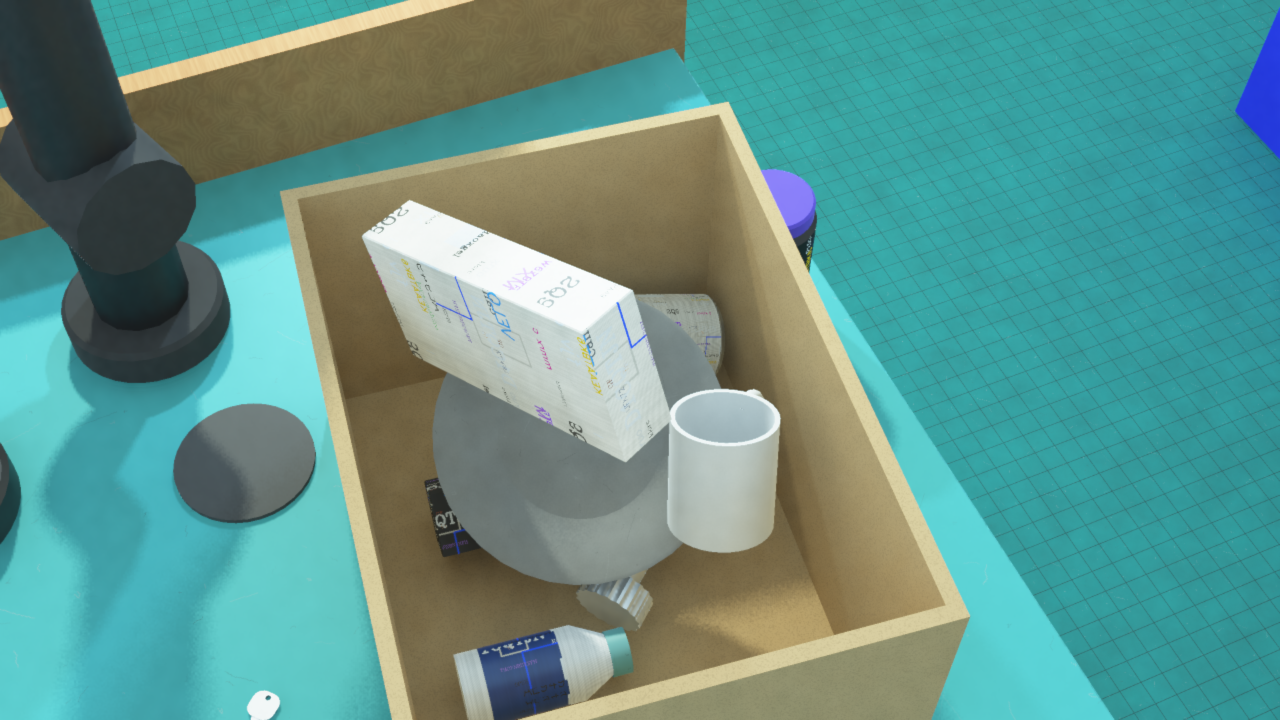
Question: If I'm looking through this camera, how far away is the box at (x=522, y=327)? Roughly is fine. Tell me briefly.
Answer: Around 865 mm.

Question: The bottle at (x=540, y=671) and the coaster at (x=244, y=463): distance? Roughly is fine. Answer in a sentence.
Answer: They're about 292 mm apart.

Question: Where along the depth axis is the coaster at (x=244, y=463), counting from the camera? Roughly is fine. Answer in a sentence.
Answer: I'd say 1124 mm.

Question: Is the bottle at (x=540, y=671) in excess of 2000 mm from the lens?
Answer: Nope

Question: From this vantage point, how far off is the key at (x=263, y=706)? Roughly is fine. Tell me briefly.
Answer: Maybe 1012 mm.

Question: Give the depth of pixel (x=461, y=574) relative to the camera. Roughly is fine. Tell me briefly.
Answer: 1072 mm.

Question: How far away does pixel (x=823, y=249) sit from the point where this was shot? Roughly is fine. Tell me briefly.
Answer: Depth: 2247 mm.

